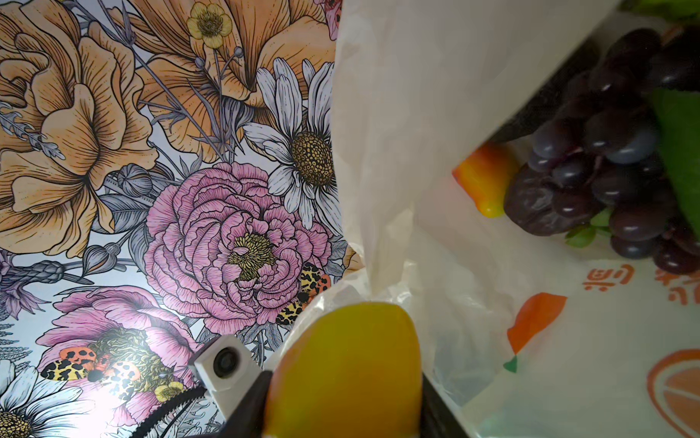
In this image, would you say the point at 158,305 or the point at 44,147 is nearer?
the point at 44,147

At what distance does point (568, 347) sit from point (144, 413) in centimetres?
76.5

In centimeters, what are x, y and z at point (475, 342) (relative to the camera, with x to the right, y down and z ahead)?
(10.1, 9.4, 20.6)

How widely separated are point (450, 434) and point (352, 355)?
3.0cm

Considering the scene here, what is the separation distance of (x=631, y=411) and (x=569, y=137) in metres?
0.128

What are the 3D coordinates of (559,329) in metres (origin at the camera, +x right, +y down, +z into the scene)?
(0.140, 0.070, 0.174)

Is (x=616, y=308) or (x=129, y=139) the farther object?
(x=129, y=139)

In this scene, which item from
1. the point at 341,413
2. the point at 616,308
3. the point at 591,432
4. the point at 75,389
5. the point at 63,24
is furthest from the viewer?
the point at 75,389

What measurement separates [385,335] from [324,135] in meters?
0.485

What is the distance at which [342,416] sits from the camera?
0.203ft

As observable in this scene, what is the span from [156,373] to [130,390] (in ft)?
0.196

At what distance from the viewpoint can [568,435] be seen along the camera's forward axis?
0.438 feet

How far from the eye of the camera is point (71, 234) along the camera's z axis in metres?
0.417

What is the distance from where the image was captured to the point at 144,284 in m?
0.469

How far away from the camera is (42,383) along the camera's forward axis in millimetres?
446

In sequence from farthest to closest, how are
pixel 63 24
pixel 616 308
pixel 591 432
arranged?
1. pixel 63 24
2. pixel 616 308
3. pixel 591 432

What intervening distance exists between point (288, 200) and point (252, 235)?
0.325 feet

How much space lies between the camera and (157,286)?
478 millimetres

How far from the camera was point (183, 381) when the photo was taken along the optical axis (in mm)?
533

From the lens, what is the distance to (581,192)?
0.147 m

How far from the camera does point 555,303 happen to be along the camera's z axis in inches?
7.50

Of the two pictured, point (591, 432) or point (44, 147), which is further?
point (44, 147)

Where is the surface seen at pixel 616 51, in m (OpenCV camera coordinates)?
(0.123, -0.072, 0.130)
